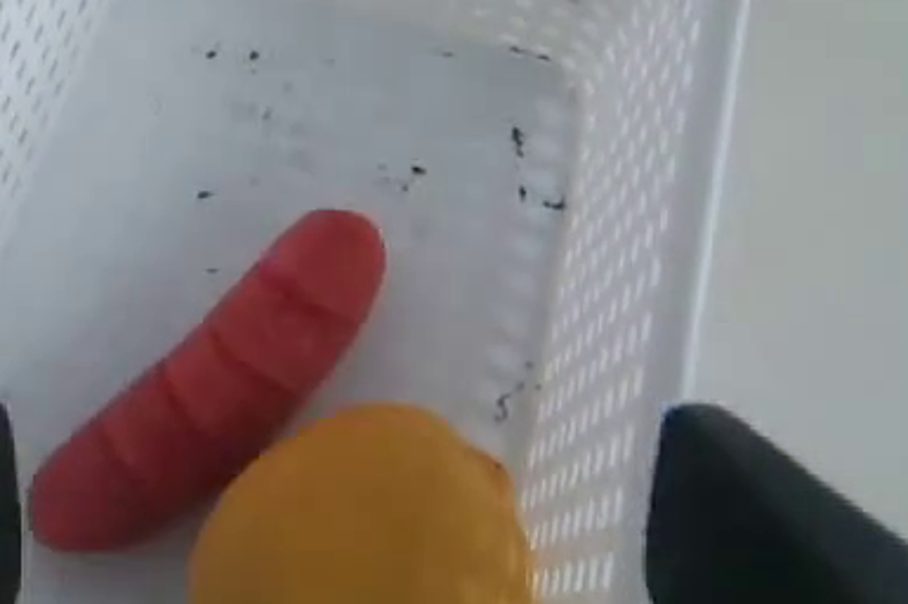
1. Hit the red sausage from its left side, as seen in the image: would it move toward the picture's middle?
Yes
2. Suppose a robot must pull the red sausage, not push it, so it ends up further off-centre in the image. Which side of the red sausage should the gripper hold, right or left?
Left
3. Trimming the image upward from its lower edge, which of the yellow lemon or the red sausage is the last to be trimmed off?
The red sausage
